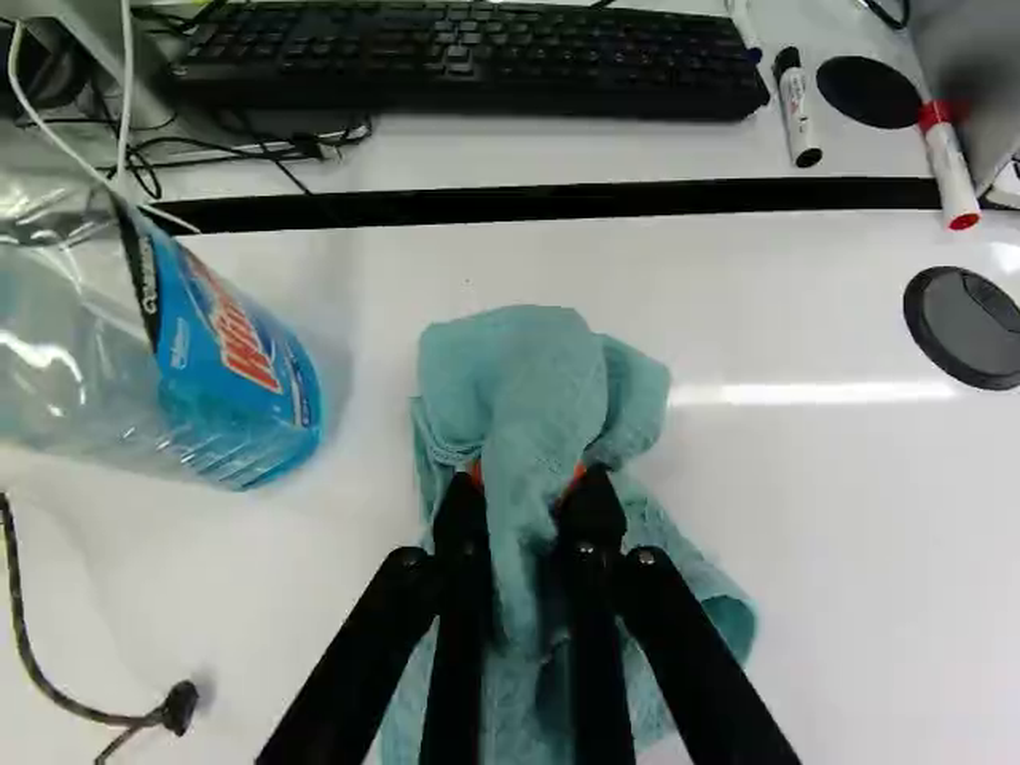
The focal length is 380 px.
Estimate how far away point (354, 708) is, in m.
0.090
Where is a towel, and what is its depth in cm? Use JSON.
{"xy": [542, 384], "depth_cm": 13.6}
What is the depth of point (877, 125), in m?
0.289
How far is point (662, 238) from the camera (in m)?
0.261
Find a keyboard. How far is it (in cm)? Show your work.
Location: (478, 61)
Edge pixels: (182, 51), (756, 64)
Span in the image = √((756 - 182)² + (64 - 51)²) = 574 px
Actual span ≈ 42.2 cm
Distance = focal length × actual span / span in the image = 380 × 42.2 / 574 = 27.9 cm
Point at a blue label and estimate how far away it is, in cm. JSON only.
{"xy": [239, 360], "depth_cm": 15.5}
